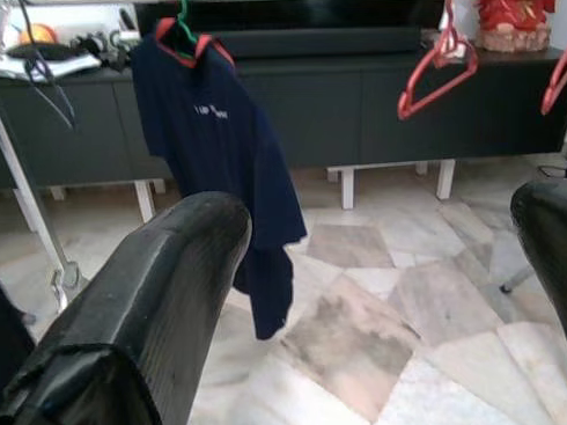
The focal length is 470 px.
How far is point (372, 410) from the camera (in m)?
0.987
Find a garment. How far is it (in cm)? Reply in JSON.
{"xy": [215, 141], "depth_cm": 76.3}
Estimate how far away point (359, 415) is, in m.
0.976
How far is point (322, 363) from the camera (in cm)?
109.5
